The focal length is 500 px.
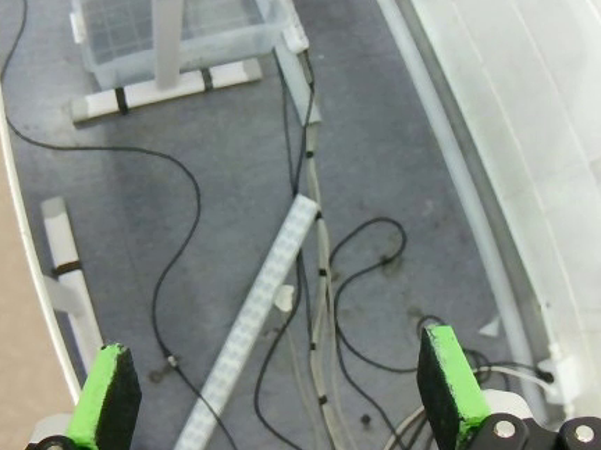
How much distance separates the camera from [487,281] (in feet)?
4.402

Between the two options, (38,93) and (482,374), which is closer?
(38,93)

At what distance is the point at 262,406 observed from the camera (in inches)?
44.71

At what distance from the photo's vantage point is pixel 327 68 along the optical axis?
1355 millimetres

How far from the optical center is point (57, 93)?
116.6 centimetres

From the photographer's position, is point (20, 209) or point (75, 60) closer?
point (20, 209)

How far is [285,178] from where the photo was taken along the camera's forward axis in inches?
49.52

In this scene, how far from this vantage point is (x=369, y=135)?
1.342 meters

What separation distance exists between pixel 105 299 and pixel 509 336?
107.7cm

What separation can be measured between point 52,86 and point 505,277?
52.36 inches

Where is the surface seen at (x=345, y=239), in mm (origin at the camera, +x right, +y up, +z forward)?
(114, -37, 1267)

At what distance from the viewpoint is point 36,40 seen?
1.178 meters

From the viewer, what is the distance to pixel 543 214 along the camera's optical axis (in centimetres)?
118.2

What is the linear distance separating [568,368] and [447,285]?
420 millimetres

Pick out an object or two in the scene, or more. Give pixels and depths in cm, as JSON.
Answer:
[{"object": "floor", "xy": [217, 149], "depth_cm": 123.2}]

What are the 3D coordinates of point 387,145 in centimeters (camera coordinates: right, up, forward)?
(23.7, 21.8, 135.0)

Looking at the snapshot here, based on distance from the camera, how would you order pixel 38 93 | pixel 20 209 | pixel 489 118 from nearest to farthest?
pixel 20 209 < pixel 38 93 < pixel 489 118

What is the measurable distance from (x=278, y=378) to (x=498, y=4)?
1.051 meters
